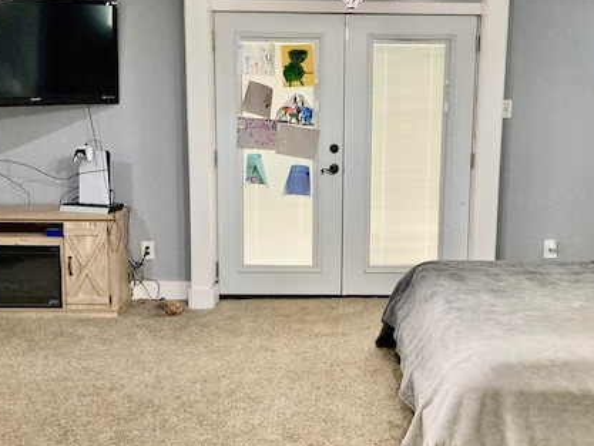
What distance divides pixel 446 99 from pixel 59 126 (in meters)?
2.57

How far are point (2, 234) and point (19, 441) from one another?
71.1 inches

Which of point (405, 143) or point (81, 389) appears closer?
point (81, 389)

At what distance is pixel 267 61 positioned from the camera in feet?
14.1

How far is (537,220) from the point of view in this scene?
4401 mm

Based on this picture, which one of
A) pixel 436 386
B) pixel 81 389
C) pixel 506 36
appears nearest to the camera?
pixel 436 386

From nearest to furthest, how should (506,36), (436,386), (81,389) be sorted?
(436,386) < (81,389) < (506,36)

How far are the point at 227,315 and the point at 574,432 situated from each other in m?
2.59

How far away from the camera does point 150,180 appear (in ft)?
14.9

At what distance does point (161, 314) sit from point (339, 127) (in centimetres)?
167

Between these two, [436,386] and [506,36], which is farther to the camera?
[506,36]

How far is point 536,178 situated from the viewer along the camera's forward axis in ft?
14.3

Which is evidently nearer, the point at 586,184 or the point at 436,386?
the point at 436,386

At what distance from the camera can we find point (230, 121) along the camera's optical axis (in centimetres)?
438

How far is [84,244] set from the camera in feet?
13.7

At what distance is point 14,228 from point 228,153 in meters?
1.46

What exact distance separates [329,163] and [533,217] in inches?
56.7

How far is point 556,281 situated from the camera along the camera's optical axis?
2903mm

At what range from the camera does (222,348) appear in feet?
12.3

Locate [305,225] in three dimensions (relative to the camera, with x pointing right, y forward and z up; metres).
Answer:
(0.06, 4.49, -0.02)

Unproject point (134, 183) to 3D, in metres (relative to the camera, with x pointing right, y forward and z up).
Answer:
(-1.09, 4.53, 0.27)

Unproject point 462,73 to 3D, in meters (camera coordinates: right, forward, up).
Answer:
(1.08, 4.22, 0.98)

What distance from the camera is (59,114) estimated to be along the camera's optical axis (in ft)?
14.6
